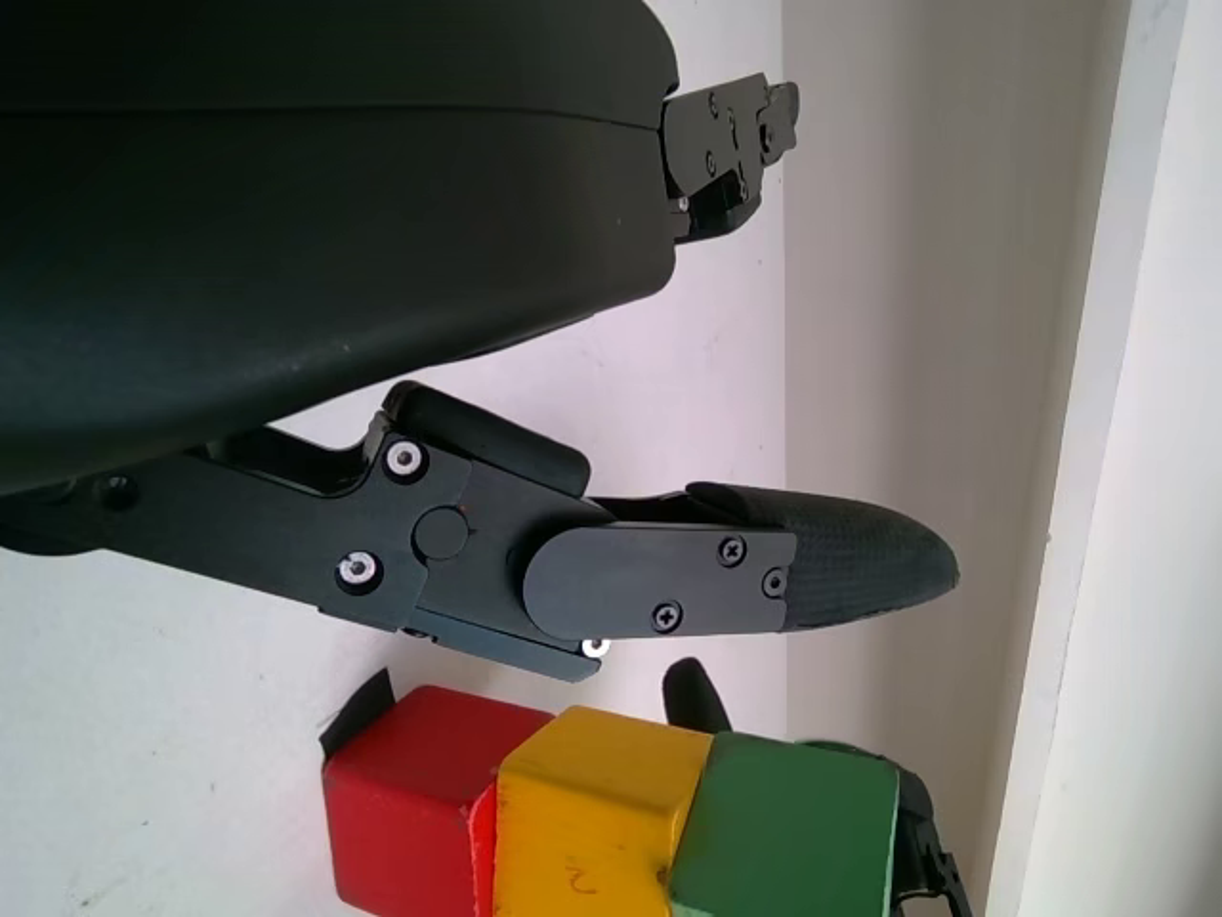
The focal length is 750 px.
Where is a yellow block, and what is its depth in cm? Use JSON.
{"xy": [596, 791], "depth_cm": 17.9}
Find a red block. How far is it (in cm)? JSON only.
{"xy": [409, 788], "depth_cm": 18.6}
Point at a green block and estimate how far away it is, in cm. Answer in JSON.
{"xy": [791, 822], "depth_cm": 17.3}
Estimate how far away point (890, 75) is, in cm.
46.2
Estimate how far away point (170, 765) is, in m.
0.155
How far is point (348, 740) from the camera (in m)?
0.203
